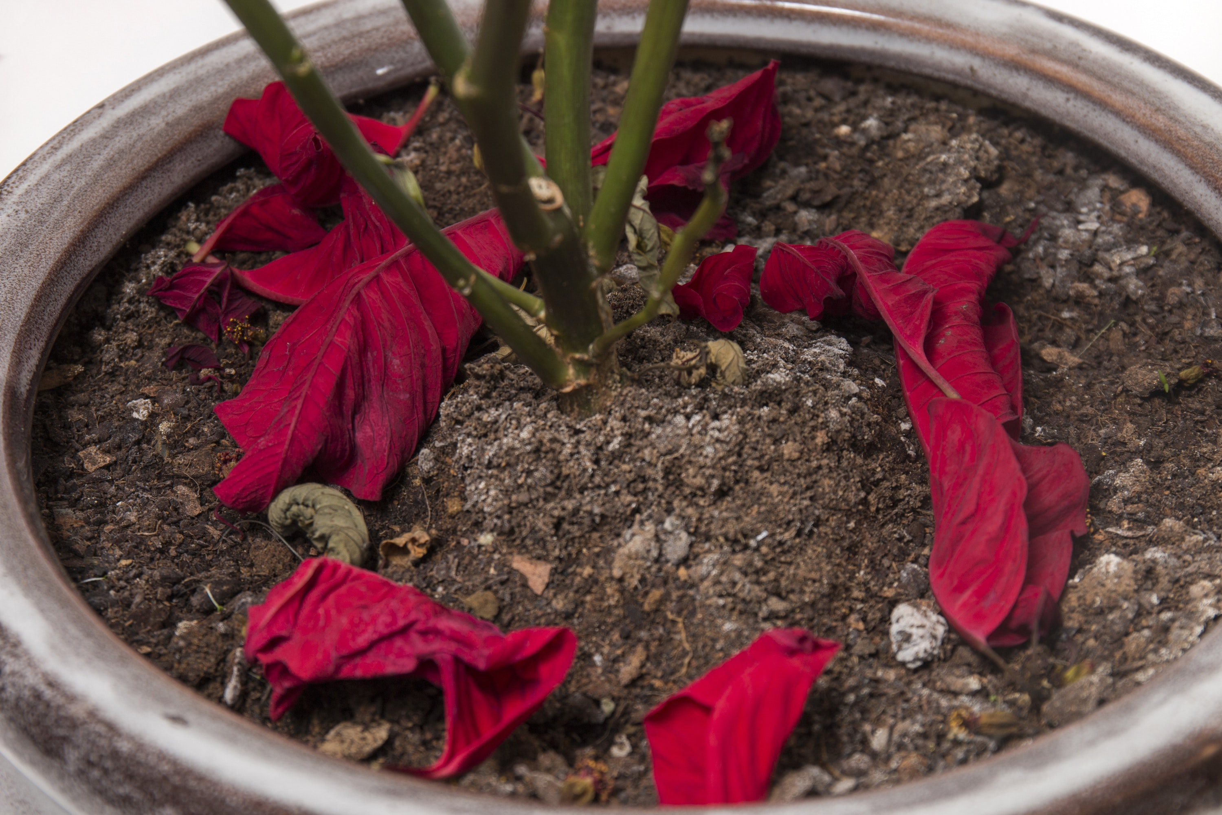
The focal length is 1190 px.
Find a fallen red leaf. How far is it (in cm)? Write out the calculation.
Location: (405, 645)
Endpoints: (251, 609), (549, 692)
Size in the image = sqrt((549 - 251)^2 + (692 - 609)^2) = 309 px
Actual size: about 6.5 cm
Distance = focal length * actual size / size in the image = 1190 * 6.5 / 309 = 25.0 cm
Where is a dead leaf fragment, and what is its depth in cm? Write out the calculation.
Location: (321, 520)
Endpoints: (276, 496), (368, 545)
Size in the image = sqrt((368 - 276)^2 + (545 - 496)^2) = 104 px
Actual size: about 2.5 cm
Distance = focal length * actual size / size in the image = 1190 * 2.5 / 104 = 28.6 cm
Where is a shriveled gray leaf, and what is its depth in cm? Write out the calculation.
Location: (647, 246)
Endpoints: (637, 182), (661, 313)
Size in the image = sqrt((661 - 637)^2 + (313 - 182)^2) = 133 px
Actual size: about 3.3 cm
Distance = focal length * actual size / size in the image = 1190 * 3.3 / 133 = 29.5 cm
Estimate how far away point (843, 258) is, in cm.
31.9
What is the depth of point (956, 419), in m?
0.283
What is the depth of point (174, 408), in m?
0.322
